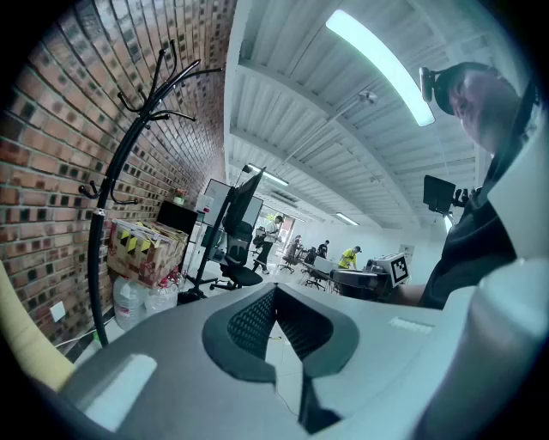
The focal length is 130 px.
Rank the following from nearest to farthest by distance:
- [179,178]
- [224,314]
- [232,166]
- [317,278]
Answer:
[224,314] → [179,178] → [317,278] → [232,166]

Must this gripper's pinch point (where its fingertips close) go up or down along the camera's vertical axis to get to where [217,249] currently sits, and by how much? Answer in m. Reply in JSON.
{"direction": "down", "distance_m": 0.318}

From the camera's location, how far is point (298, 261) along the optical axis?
180.03 inches

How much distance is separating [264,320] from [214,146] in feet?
7.984

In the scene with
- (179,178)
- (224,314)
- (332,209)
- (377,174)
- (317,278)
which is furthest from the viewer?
(332,209)

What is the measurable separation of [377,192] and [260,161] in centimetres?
322.2

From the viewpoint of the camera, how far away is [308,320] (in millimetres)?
64

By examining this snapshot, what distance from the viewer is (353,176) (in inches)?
102.27

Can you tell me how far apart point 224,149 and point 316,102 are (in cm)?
213.8

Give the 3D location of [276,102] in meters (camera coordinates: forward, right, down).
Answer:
(1.550, 0.038, -1.755)

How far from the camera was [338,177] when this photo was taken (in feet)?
9.539

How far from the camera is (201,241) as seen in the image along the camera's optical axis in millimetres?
2019

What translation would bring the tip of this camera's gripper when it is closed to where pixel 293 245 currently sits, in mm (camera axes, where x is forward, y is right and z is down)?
(4447, 699, 877)

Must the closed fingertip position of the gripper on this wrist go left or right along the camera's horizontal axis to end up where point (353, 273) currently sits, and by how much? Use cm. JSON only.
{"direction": "right", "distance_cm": 16.7}

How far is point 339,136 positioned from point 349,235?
3.944 m

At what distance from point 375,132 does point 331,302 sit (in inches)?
92.53

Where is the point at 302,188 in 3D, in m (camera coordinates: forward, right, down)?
(4.258, 0.958, -1.048)

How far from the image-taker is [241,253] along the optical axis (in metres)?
1.996

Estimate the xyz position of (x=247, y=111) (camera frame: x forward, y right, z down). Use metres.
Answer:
(1.868, -0.470, -1.914)

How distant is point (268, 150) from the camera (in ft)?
8.650

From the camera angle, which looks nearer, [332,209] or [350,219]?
[350,219]

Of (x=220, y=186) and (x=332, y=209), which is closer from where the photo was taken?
(x=220, y=186)

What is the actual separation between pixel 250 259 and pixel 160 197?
309.4 cm

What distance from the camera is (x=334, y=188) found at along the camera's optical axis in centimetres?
320.9

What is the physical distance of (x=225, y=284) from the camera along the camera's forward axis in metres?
1.926

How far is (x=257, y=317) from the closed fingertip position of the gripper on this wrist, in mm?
43

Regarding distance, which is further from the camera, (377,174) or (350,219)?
(350,219)
